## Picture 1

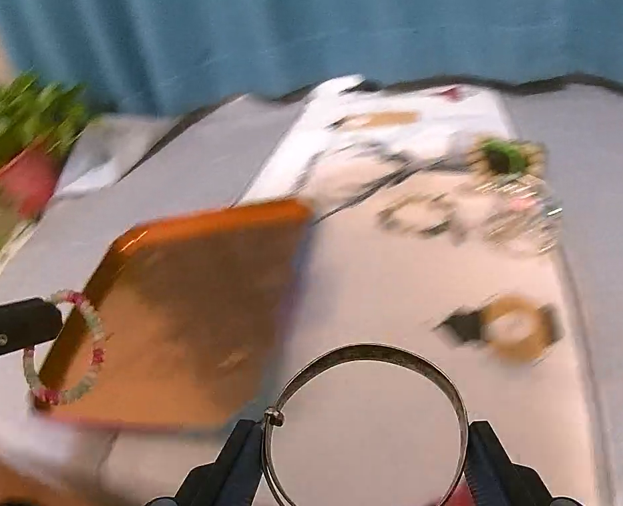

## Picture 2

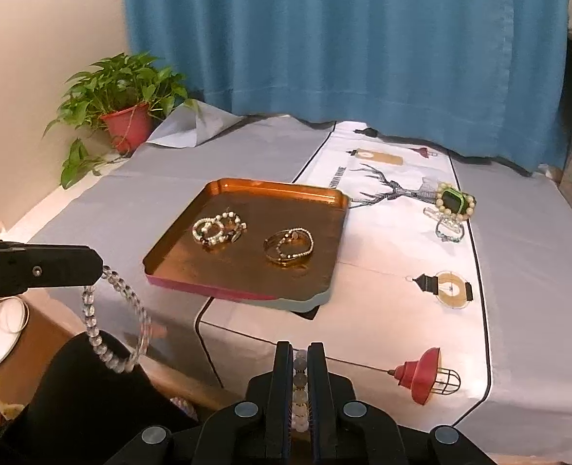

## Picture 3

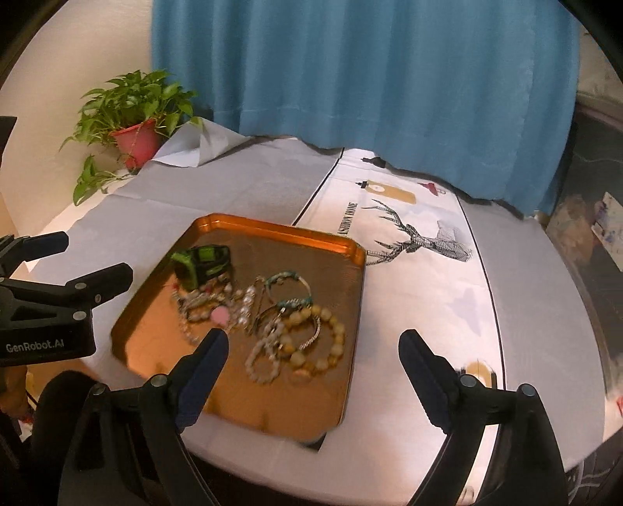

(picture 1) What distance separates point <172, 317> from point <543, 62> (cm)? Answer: 59.7 cm
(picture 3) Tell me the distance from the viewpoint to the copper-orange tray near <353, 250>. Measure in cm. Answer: 31.8 cm
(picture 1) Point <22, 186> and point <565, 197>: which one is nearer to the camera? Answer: point <565, 197>
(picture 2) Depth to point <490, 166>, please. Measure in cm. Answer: 65.1 cm
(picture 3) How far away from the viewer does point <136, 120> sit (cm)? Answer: 42.4 cm
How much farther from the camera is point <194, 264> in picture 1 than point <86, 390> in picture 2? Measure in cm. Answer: 15.0 cm
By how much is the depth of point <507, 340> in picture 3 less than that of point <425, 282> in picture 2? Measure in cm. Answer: 11.2 cm
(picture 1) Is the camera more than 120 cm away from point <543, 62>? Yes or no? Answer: no
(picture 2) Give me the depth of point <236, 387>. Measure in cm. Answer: 37.1 cm
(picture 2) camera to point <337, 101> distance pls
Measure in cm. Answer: 76.2 cm
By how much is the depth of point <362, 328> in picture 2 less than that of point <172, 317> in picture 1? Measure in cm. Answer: 4.8 cm
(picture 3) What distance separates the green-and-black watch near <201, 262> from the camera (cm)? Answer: 24.8 cm
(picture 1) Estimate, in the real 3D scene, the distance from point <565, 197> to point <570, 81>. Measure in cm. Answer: 42.2 cm
